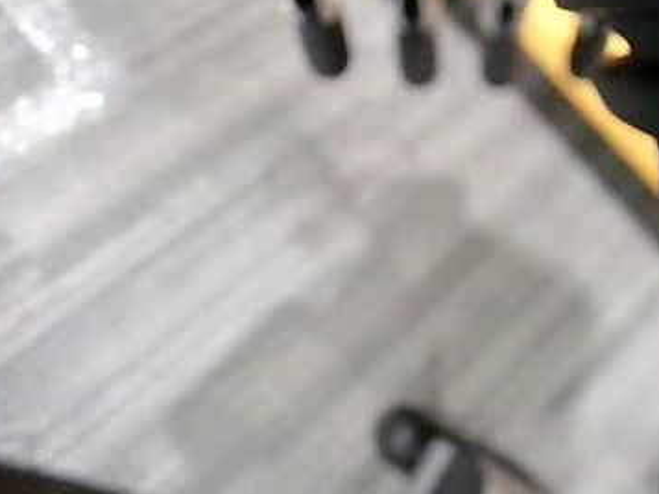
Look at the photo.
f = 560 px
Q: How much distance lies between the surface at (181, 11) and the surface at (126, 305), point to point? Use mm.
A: 317
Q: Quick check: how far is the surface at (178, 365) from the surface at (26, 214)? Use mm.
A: 206
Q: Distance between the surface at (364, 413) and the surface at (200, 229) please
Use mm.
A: 240
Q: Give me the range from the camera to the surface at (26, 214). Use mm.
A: 599
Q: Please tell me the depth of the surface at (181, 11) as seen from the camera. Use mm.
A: 634
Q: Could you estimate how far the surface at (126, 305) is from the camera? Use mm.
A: 579
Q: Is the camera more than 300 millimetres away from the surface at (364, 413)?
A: Yes.
